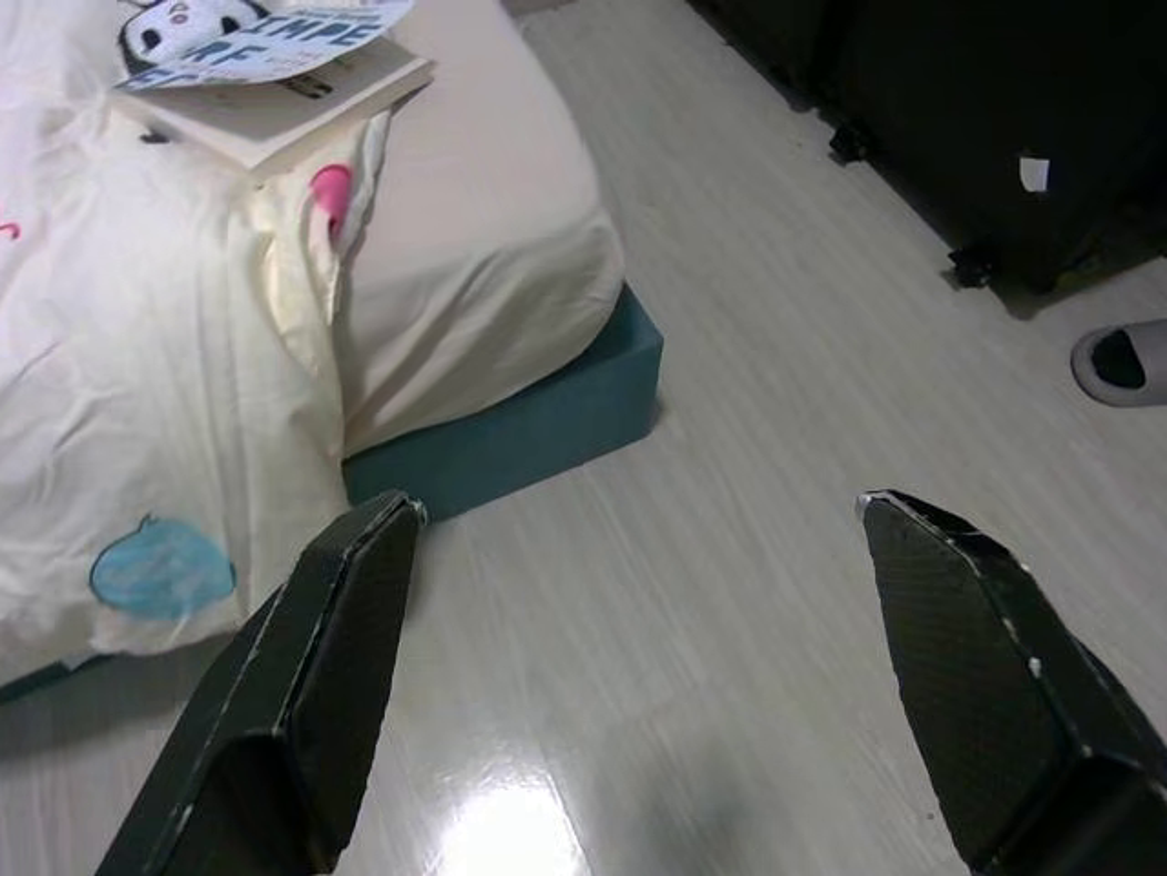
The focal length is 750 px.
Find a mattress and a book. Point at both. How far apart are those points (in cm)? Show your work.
Mattress: pixel (487, 265), depth ≈ 54.3 cm
Book: pixel (261, 126), depth ≈ 52.5 cm
Gap across the image ≈ 18.6 cm
Depth gap = 54.3 - 52.5 = 1.8 cm
Straight-line distance = √(gap across the image² + depth gap²) = √(18.6² + 1.8²) = 18.7 cm
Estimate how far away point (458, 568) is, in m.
0.812
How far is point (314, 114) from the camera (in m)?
0.543
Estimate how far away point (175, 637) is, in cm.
55.0
